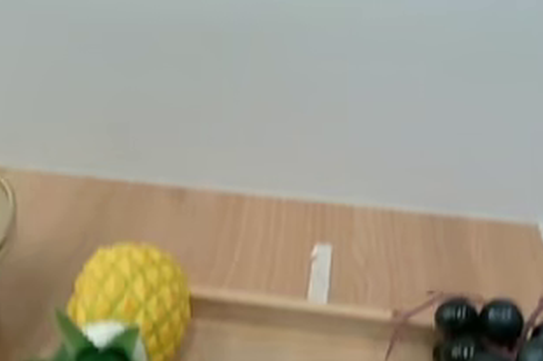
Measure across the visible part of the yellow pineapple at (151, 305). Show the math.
Actual size: about 5.5 cm
Endpoints: (85, 268), (187, 326)
Size in pixels = sqrt((187 - 85)^2 + (326 - 268)^2) = 117 px
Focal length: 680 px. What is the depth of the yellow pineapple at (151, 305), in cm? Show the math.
Distance = focal length * actual size / size in pixels = 680 * 5.5 / 117 = 32.0 cm
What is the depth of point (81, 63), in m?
0.479
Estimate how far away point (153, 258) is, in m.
0.333
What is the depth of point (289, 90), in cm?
47.4
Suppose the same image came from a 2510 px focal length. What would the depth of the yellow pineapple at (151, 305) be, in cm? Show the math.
Distance = focal length * actual size / size in pixels = 2510 * 5.5 / 117 = 118.0 cm
